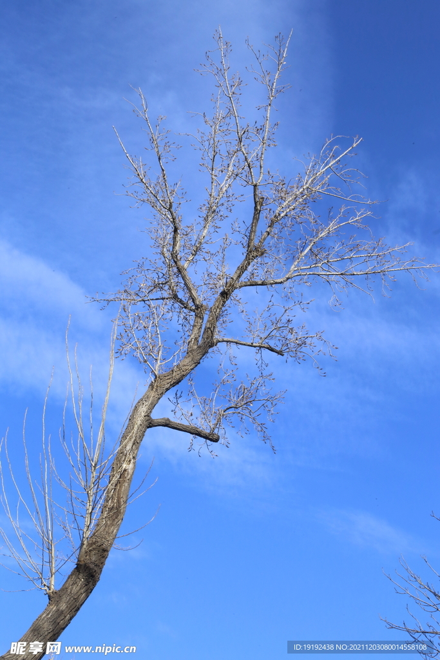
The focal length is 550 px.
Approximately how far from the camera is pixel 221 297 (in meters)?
7.32

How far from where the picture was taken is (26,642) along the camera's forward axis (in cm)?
505

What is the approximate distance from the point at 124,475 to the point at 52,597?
1.29m

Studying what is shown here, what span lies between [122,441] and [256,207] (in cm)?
367

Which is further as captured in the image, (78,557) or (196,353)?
(196,353)

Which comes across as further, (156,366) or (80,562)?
(156,366)

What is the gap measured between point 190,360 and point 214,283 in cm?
146

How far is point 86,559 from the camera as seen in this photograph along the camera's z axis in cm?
523

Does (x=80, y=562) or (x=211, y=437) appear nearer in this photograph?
(x=80, y=562)

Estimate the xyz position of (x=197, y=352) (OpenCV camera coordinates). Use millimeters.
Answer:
(-287, 291, 6984)

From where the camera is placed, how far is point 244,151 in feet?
24.9

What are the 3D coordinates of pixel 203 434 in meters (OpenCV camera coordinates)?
(-0.21, 1.28, 6.72)

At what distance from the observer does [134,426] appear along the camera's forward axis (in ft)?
20.2

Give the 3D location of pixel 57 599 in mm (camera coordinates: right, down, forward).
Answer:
(-1533, 2545, 5184)

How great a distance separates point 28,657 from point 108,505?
1465mm

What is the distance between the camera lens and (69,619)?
17.0ft

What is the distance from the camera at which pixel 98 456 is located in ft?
17.5

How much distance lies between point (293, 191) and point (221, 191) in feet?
3.52

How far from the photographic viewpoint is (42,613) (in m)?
5.19

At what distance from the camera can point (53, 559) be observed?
5.25 metres

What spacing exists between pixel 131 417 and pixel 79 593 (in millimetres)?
1860
